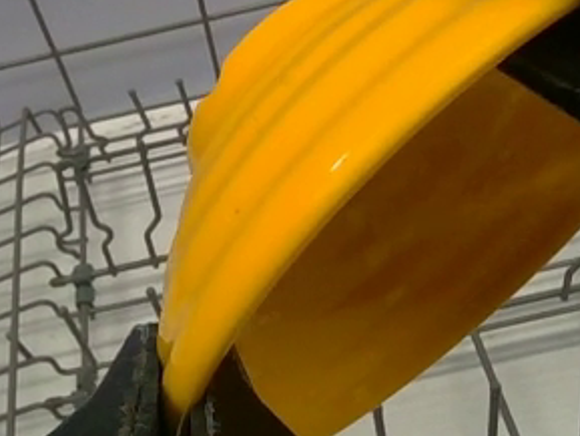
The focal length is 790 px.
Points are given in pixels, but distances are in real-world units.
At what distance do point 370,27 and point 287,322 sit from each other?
3.64 inches

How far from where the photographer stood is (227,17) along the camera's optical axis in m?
0.569

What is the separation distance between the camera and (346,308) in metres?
0.201

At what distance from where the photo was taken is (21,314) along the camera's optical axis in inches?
19.47

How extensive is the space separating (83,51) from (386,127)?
49.9 centimetres

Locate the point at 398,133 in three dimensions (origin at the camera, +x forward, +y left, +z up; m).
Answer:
(0.101, -0.014, 0.011)

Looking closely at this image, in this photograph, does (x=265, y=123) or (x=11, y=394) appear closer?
(x=265, y=123)

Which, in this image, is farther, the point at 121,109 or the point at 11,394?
the point at 121,109

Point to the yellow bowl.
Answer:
(382, 187)

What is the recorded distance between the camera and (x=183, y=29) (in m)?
0.575

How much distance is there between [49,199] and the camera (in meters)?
0.554

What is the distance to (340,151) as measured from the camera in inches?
4.05

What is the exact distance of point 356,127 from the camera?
0.103 metres

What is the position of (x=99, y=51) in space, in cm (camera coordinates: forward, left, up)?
(57.1, 14.2, 12.4)

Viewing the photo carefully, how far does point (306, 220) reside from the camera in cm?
10.4

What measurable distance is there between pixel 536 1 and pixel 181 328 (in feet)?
0.217

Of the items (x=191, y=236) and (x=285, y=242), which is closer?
(x=285, y=242)

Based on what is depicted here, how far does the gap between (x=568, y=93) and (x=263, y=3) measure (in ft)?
1.542
